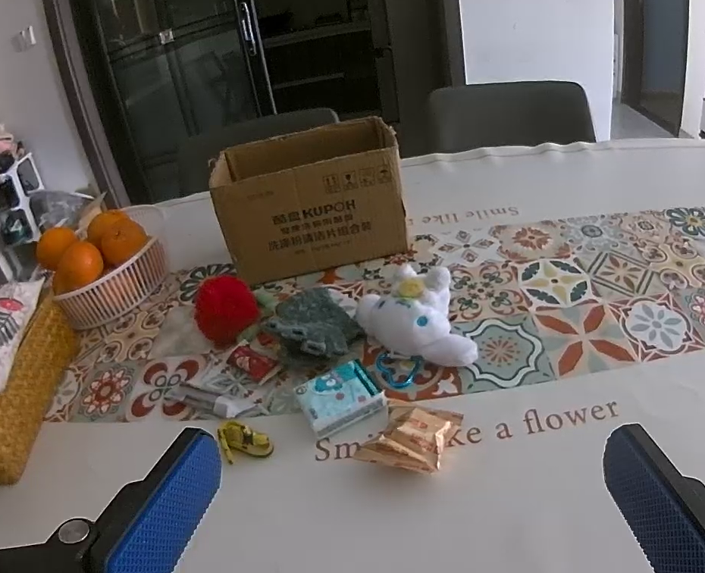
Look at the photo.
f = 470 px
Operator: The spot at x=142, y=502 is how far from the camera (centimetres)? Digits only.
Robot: 8.0
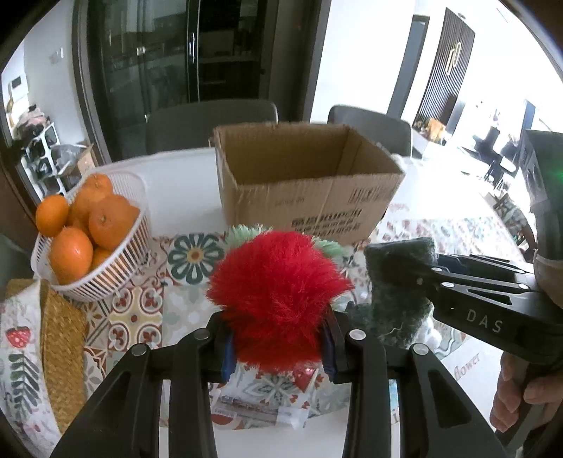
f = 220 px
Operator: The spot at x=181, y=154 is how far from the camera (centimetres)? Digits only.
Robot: 49.2
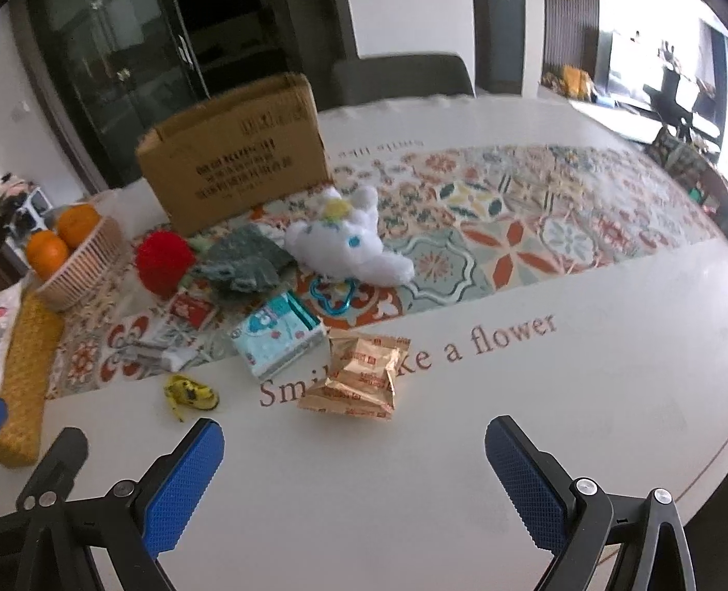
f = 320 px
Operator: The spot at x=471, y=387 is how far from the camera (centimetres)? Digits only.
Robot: 23.6
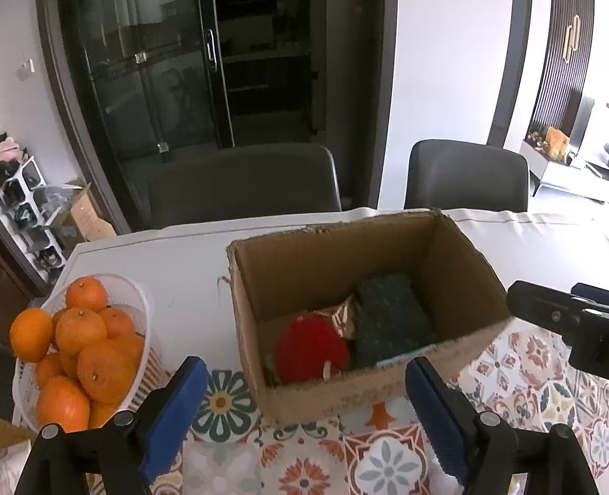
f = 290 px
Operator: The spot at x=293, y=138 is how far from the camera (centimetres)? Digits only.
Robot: 250.2
